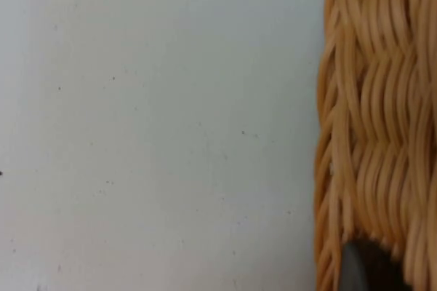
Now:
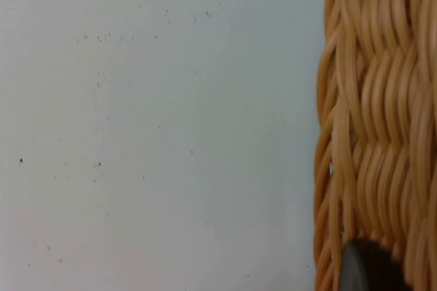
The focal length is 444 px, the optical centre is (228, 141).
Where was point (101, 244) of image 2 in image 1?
out of view
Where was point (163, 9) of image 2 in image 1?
out of view
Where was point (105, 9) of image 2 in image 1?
out of view
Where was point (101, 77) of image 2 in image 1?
out of view
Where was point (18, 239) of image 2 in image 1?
out of view
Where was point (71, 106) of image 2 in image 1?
out of view
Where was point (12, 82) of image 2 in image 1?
out of view
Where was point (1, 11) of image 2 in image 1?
out of view
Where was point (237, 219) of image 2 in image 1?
out of view
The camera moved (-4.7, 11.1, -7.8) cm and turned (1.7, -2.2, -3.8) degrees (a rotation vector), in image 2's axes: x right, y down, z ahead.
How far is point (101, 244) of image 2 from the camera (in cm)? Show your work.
In image 1: out of view, so can't triangulate
Depth ≈ 19.9 cm
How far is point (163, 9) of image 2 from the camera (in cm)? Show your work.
In image 1: out of view, so can't triangulate
Depth ≈ 21.5 cm
